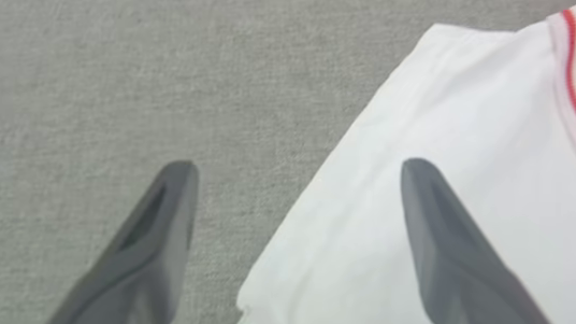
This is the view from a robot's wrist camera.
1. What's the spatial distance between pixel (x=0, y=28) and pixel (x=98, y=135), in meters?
0.094
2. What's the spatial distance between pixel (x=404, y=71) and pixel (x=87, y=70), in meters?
0.132
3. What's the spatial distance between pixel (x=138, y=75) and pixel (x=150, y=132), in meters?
0.031
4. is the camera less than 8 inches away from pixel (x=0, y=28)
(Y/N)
N.
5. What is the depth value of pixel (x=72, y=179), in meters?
0.196
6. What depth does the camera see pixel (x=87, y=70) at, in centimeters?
22.6
